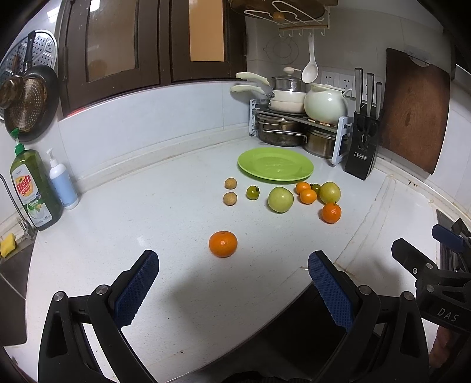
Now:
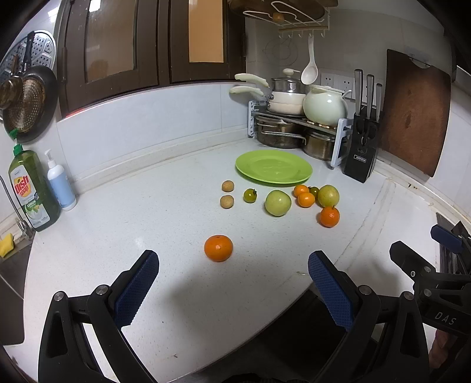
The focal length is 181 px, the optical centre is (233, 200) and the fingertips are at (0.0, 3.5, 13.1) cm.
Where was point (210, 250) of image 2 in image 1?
[215, 246]
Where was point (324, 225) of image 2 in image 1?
[326, 221]
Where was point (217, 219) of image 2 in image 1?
[221, 216]
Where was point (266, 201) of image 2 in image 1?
[269, 198]
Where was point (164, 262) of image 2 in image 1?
[170, 258]
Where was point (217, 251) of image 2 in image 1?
[222, 247]
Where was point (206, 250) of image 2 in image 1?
[211, 246]
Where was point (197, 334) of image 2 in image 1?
[205, 330]
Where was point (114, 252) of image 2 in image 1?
[118, 249]
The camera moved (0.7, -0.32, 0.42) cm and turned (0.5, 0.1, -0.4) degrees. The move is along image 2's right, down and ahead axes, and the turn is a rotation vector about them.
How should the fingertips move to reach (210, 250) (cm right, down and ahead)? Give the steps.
In image 1: (215, 246)
Lens distortion: small
With the camera's turn undone = (215, 246) rotated by (-0.5, -0.1, 0.4) degrees = (214, 248)
Shift in x = 214 - 210 = 4 px, too small to triangulate
Estimated depth ≈ 25.1 cm
Right of the camera ≈ -3.3 cm
Down from the camera ≈ 7.2 cm
Offset = (right, down, depth) - fingertips = (-3.3, 7.2, 25.1) - (0.0, 3.5, 13.1) = (-3.3, 3.7, 12.0) cm
Between the fingers? no
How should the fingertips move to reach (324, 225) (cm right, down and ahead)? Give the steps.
In image 1: (326, 221)
Lens distortion: too large to triangulate
Estimated depth ≈ 31.4 cm
Right of the camera ≈ 17.4 cm
Down from the camera ≈ 4.8 cm
Offset = (right, down, depth) - fingertips = (17.4, 4.8, 31.4) - (0.0, 3.5, 13.1) = (17.4, 1.3, 18.3) cm
Between the fingers? no
